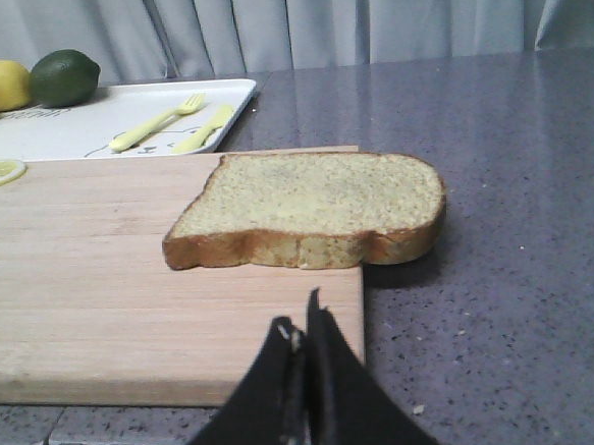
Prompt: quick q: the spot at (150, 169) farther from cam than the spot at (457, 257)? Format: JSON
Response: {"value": true}

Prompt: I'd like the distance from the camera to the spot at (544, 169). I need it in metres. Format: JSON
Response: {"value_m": 0.362}

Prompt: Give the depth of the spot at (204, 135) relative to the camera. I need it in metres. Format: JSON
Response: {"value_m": 0.471}

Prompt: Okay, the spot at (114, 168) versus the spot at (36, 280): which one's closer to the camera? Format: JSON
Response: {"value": "spot at (36, 280)"}

